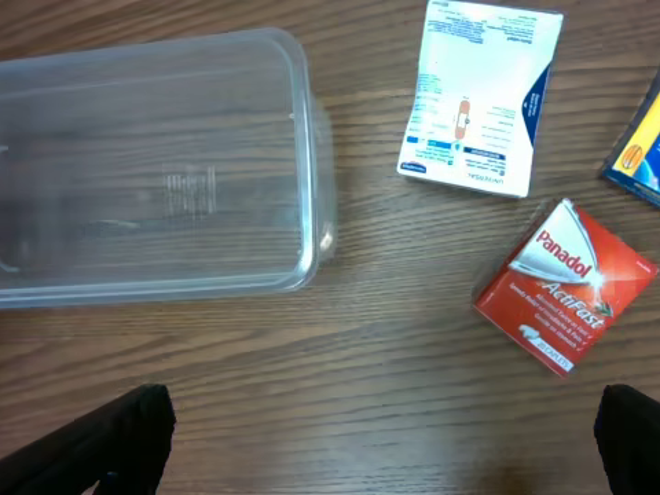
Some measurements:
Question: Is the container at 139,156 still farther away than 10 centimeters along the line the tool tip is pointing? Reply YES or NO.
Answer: YES

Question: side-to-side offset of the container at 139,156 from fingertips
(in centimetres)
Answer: Just about 18.4 centimeters left.

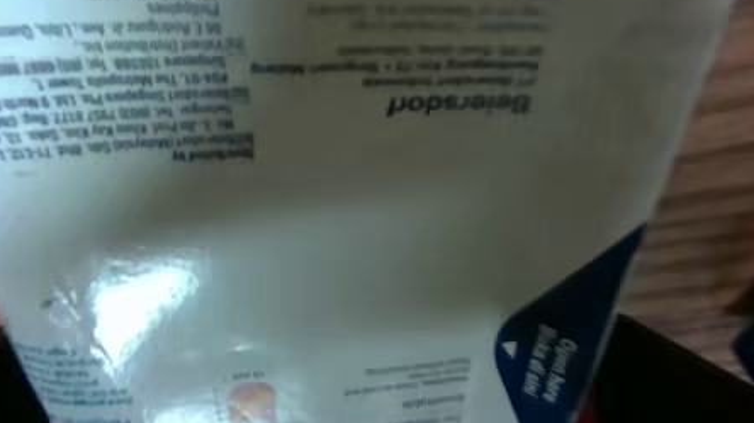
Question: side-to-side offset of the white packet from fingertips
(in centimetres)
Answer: Just about 0.2 centimeters left.

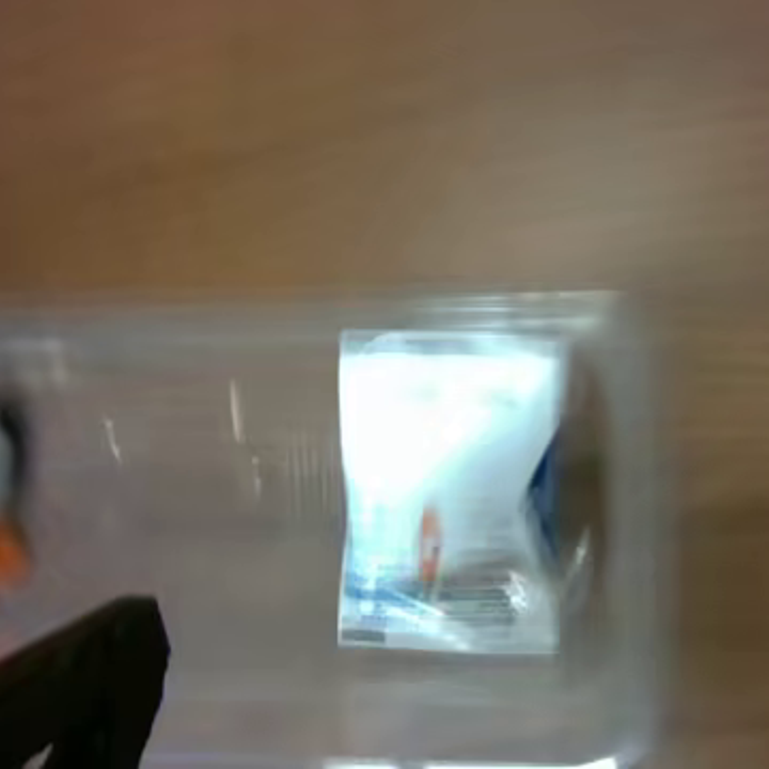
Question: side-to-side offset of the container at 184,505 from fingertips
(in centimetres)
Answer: Just about 12.7 centimeters left.

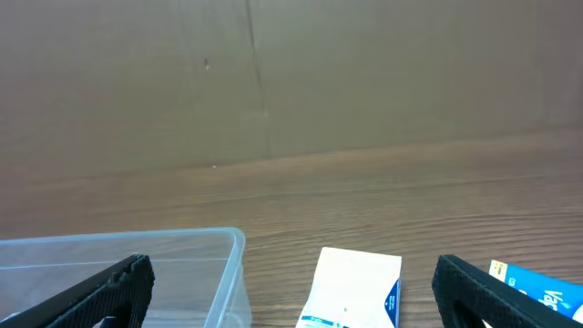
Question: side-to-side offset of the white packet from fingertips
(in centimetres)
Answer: Just about 5.5 centimeters right.

